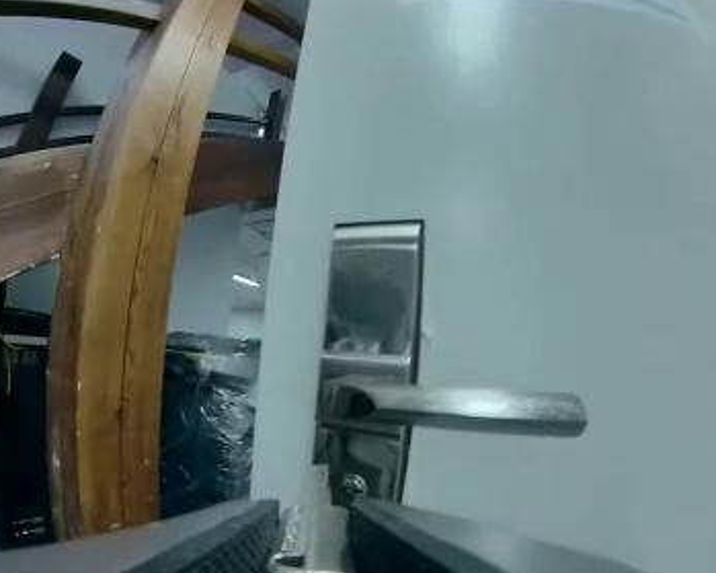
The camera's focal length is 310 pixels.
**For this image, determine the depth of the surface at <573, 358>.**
approx. 0.177 m

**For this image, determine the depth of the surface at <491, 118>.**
approx. 0.232 m

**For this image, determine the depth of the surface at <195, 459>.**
approx. 0.729 m

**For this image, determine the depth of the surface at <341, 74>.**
approx. 0.287 m

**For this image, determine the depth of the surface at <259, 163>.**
approx. 0.948 m

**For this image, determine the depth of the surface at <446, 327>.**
approx. 0.205 m

